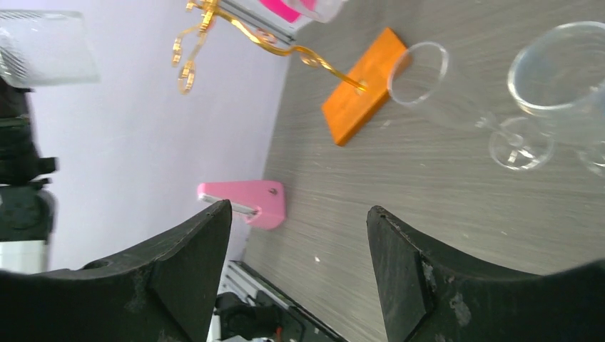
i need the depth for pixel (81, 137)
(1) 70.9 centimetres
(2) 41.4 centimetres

(1) 70.9 centimetres

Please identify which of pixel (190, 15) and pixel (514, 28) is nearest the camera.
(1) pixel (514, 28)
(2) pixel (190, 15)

(1) pixel (514, 28)

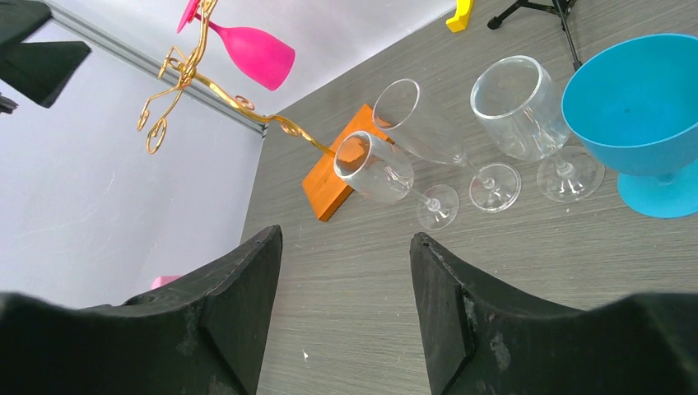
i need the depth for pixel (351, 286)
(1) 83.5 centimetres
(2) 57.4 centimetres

(2) 57.4 centimetres

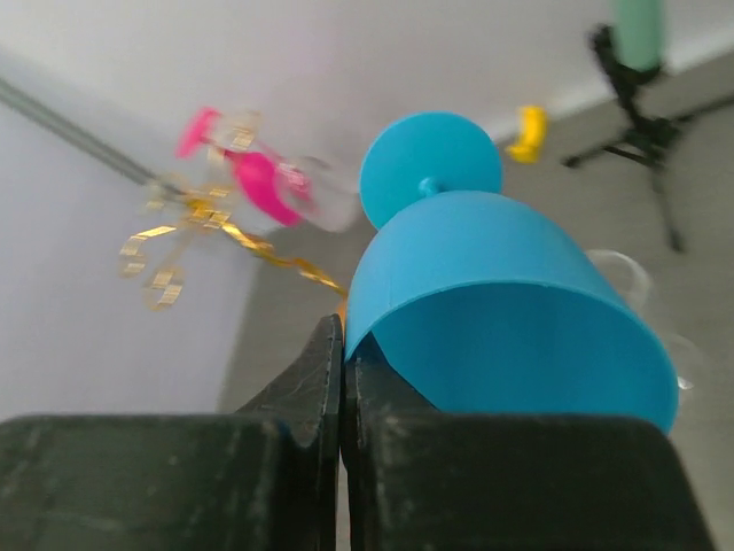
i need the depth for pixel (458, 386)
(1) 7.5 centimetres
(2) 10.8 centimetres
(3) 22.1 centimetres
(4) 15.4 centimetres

(4) 15.4 centimetres

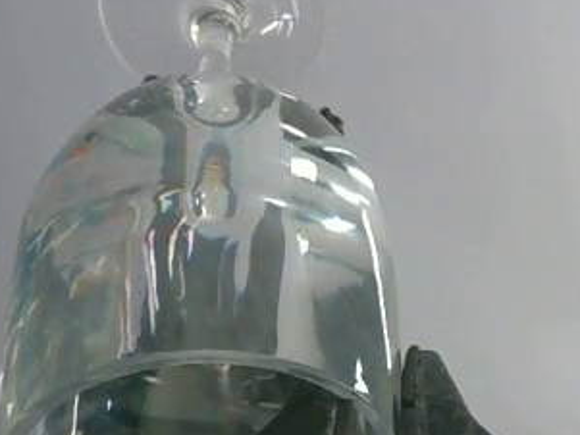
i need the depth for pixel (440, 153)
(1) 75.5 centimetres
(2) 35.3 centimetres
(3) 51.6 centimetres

(1) 75.5 centimetres

